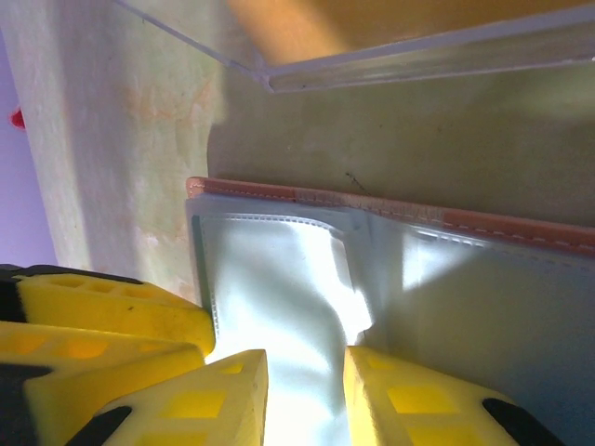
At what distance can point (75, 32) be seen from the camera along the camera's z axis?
0.747ft

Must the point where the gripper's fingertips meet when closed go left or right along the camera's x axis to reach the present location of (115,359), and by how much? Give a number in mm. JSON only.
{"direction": "left", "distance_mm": 43}

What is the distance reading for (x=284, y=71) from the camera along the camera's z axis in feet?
0.322

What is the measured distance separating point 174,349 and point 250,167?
60 mm

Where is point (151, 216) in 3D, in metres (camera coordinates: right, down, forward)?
(-0.081, -0.004, 0.196)

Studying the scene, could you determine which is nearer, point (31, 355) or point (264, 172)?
point (31, 355)

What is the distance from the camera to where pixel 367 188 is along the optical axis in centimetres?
8.6

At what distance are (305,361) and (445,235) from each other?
0.181 feet

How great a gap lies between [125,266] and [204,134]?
0.526ft

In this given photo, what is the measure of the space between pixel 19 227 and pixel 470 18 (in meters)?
0.664

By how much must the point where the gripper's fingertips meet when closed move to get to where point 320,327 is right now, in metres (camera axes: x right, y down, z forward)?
(0.004, -0.009, 0.003)

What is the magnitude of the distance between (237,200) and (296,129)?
0.028 m

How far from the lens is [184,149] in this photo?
0.151 meters

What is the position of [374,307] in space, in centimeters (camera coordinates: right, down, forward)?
(1.8, 2.0, 8.7)

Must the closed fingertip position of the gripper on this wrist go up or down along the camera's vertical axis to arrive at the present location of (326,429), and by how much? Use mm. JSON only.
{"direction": "down", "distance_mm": 23}

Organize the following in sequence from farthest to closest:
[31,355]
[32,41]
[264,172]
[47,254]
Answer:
[47,254], [32,41], [264,172], [31,355]

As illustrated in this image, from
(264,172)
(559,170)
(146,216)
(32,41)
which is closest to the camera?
(559,170)

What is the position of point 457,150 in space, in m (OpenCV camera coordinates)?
(0.030, -0.014, 0.069)

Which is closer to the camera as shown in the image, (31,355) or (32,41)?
(31,355)

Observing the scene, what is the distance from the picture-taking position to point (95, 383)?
72 millimetres

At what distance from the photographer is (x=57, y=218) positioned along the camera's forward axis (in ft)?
1.410

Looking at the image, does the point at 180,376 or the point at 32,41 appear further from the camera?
the point at 32,41

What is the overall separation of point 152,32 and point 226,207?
0.095 m

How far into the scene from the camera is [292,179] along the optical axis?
10.5cm

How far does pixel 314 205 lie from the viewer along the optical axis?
0.095 meters

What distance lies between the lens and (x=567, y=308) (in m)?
0.060

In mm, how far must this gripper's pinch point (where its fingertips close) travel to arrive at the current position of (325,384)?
12
